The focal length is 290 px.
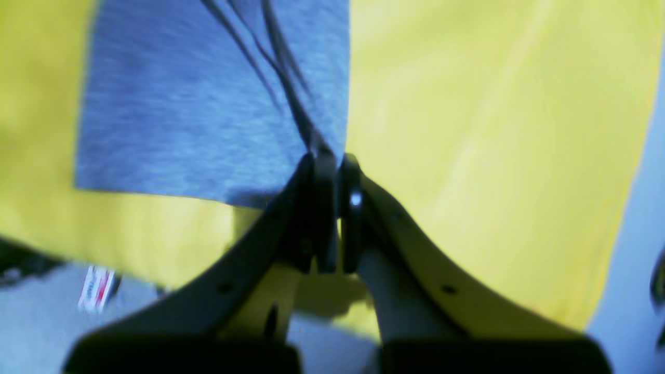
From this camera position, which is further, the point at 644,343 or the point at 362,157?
the point at 644,343

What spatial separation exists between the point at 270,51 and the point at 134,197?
0.102 m

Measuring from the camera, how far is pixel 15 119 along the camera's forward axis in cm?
12.8

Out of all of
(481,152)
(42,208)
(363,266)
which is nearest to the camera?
(363,266)

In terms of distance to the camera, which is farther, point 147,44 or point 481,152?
point 481,152

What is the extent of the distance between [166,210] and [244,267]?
0.111 metres

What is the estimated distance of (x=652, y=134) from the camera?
28.9 centimetres

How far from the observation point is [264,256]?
0.069 m

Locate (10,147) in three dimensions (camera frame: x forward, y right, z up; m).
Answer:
(0.129, -0.149, 0.019)

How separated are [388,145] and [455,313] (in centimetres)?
15.3

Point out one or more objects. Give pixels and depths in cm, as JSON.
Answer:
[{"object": "grey fabric", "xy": [208, 104], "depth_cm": 14.2}]

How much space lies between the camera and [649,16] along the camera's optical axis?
0.270 m

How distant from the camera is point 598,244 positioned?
28.2 centimetres

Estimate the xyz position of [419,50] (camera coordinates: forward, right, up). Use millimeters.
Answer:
(193, 59, 93)

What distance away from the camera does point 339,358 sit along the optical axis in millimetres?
200

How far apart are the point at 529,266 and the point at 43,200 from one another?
343 millimetres

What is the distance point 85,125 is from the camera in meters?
0.135

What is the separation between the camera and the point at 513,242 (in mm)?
244
